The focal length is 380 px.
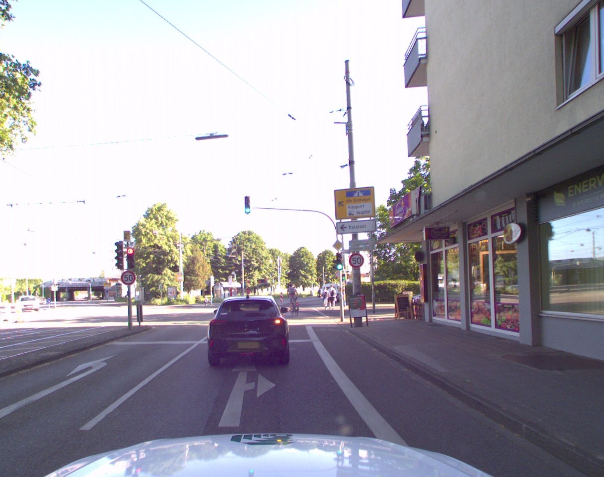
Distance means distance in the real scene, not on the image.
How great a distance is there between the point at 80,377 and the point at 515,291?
9436 mm

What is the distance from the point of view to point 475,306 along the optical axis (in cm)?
1112

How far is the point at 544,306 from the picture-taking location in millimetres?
8442

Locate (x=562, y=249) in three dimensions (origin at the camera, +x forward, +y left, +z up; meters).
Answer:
(8.62, -5.32, -0.29)

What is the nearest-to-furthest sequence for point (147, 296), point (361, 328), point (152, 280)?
point (361, 328)
point (152, 280)
point (147, 296)

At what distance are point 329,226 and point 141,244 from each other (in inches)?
1724

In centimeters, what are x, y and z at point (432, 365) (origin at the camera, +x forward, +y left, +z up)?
(672, -225, -221)

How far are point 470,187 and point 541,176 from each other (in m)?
1.11

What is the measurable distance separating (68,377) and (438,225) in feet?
33.9

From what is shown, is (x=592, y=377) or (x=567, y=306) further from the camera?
(x=567, y=306)

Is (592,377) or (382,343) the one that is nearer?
(592,377)

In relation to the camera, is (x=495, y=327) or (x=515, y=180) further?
(x=495, y=327)

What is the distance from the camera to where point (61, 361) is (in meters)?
7.74

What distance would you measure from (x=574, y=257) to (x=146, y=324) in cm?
1633

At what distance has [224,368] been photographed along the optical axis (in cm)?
706

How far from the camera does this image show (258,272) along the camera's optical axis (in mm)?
76517

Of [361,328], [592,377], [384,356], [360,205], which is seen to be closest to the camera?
[592,377]

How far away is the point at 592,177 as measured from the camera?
7.20 meters

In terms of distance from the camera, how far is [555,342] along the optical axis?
786 cm

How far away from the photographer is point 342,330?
14.1 m

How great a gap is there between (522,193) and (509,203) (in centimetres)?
76

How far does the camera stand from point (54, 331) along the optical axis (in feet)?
48.4

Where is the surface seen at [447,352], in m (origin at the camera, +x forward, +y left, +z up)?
(7.85, -2.91, -2.31)
